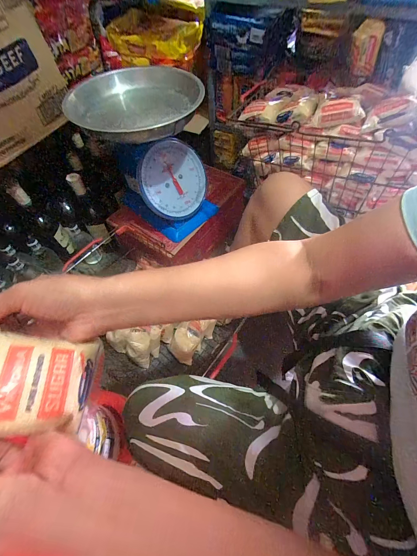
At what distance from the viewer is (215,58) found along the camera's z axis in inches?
28.89

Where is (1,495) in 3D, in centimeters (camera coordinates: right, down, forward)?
(-11.2, 11.7, 13.9)

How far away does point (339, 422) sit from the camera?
0.919ft

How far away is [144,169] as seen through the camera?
0.68 meters

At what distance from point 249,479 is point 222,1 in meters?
0.94

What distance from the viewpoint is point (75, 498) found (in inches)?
5.68

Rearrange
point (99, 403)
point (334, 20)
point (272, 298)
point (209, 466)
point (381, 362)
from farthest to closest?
point (334, 20), point (99, 403), point (209, 466), point (381, 362), point (272, 298)

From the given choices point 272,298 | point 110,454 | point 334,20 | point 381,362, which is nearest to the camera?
point 272,298

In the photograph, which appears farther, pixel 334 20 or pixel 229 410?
pixel 334 20

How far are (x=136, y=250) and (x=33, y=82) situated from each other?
1.463 ft

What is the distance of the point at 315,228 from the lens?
0.43m

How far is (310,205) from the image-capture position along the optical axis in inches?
17.31

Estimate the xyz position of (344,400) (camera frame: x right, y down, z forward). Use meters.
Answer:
(0.148, 0.132, 0.279)

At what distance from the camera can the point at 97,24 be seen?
0.69 m

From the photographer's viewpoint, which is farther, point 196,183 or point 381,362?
point 196,183

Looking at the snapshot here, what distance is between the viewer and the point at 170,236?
0.80m

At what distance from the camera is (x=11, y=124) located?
0.56 meters

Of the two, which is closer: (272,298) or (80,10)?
(272,298)

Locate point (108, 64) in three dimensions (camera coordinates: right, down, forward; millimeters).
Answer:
(-298, -638, 756)

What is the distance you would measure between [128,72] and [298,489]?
910mm

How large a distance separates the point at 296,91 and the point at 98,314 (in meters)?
0.66

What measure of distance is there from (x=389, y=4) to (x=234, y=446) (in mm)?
813

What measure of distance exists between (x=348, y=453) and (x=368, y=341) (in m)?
0.13
